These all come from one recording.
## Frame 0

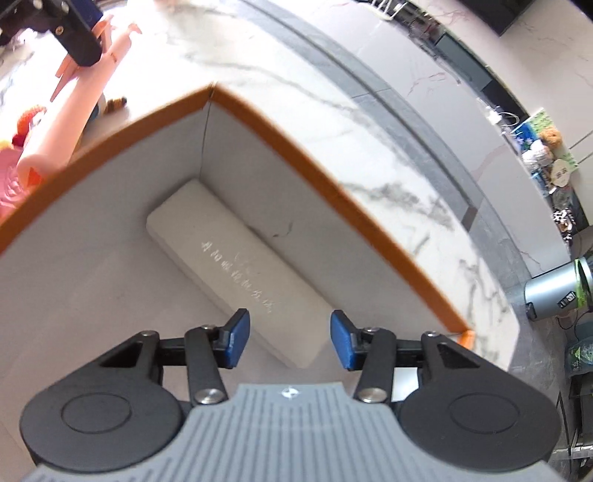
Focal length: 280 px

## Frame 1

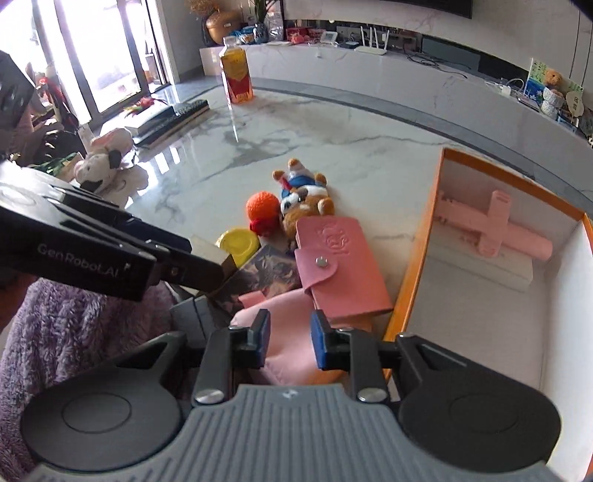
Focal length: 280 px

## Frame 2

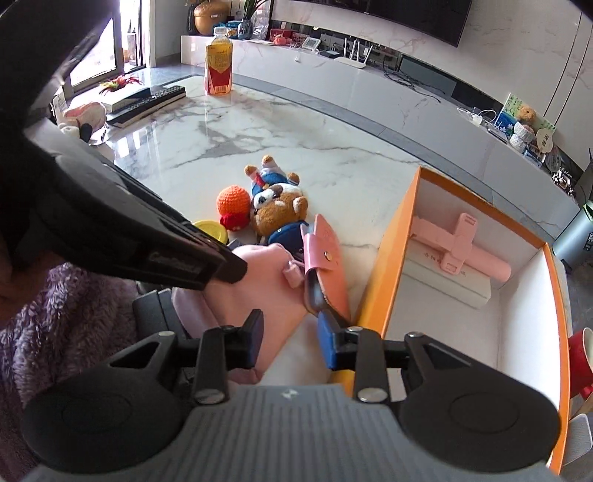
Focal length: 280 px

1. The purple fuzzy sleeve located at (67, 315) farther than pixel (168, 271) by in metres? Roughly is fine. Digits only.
0.03
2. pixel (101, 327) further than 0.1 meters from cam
Yes.
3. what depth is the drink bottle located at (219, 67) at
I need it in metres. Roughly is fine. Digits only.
0.55
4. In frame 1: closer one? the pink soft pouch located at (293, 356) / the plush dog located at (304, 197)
pink soft pouch
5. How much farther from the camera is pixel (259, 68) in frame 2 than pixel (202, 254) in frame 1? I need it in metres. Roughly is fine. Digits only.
1.50
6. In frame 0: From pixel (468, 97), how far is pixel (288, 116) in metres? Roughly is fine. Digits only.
1.30
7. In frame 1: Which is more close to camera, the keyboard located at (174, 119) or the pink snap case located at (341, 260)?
pink snap case
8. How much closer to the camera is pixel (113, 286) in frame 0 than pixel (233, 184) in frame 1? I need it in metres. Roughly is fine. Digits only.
0.22
